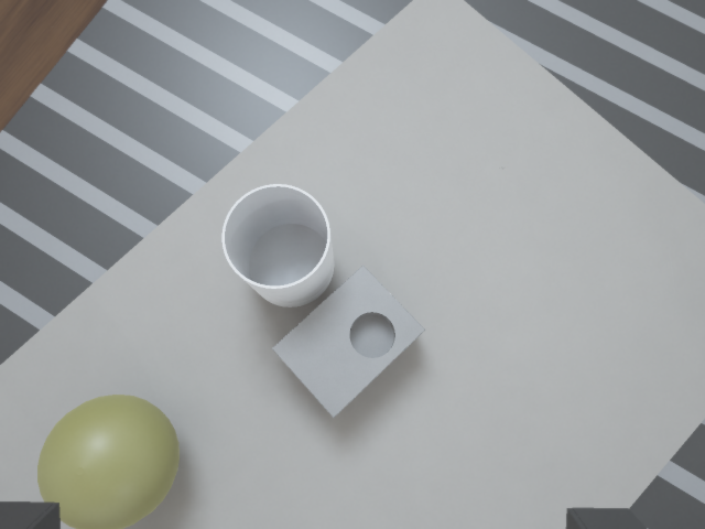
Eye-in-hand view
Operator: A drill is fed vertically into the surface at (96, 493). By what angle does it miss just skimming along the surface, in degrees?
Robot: 67°
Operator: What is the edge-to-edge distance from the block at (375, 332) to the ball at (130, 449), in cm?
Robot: 6.6 cm
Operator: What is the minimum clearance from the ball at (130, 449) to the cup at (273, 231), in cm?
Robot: 8.0 cm
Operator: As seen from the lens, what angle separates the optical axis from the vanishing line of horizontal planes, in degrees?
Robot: 78°
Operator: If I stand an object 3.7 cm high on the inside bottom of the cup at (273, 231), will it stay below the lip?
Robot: yes
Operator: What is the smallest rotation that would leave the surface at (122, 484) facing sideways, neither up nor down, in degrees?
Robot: 54°
